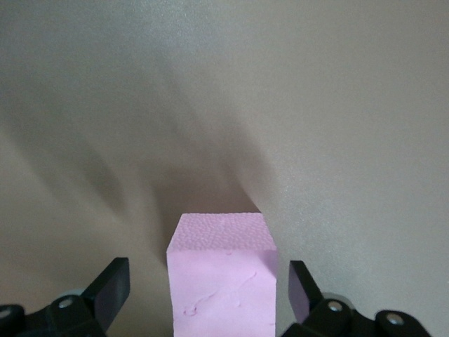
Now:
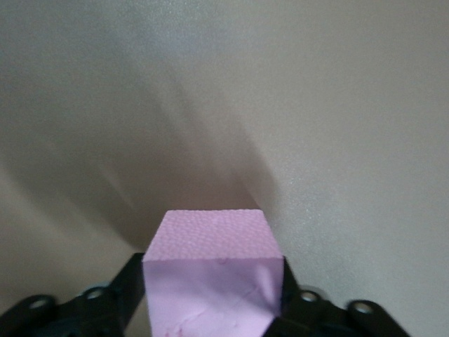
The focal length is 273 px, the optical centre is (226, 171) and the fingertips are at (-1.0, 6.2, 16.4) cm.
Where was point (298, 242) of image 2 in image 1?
[293, 241]
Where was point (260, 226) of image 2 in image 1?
[260, 226]
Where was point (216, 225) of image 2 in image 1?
[223, 225]
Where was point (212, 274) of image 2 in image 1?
[221, 263]
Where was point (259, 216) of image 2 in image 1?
[259, 218]
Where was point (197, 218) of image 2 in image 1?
[207, 220]
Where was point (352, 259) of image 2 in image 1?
[341, 256]
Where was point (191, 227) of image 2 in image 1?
[203, 226]
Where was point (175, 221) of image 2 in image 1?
[190, 222]
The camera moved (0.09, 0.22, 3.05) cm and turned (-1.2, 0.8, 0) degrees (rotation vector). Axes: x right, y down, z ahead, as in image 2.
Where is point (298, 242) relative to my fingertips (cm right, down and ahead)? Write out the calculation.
Same point in image 1: (293, 241)
Lens distortion: small
With the camera's turn undone = (293, 241) rotated by (1.2, -0.8, 0) degrees = (289, 235)
Parallax in x = 289 − 298 = -9 px, too small to triangulate
Depth ≈ 17.6 cm
Right of the camera = (x − centre x) × depth ÷ focal length = (298 − 226) × 17.6 ÷ 273 = 4.6 cm
Down from the camera = (y − centre y) × depth ÷ focal length = (242 − 171) × 17.6 ÷ 273 = 4.6 cm
Offset = (right, down, depth) − fingertips = (4.6, 4.6, 17.6) − (-1.0, 6.2, 16.4) = (5.6, -1.6, 1.2) cm
Would the fingertips close on that exact spot? no
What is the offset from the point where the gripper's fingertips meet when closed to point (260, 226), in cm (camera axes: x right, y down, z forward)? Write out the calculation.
Same point in image 1: (260, 226)
Lens distortion: small
With the camera's turn undone = (260, 226) rotated by (1.2, -0.8, 0) degrees = (256, 220)
Parallax in y = 220 − 226 = -6 px, too small to triangulate
Depth ≈ 14.4 cm
Right of the camera = (x − centre x) × depth ÷ focal length = (260 − 226) × 14.4 ÷ 273 = 1.8 cm
Down from the camera = (y − centre y) × depth ÷ focal length = (226 − 171) × 14.4 ÷ 273 = 2.9 cm
Offset = (right, down, depth) − fingertips = (1.8, 2.9, 14.4) − (-1.0, 6.2, 16.4) = (2.8, -3.3, -2.0) cm
Would the fingertips close on that exact spot? no
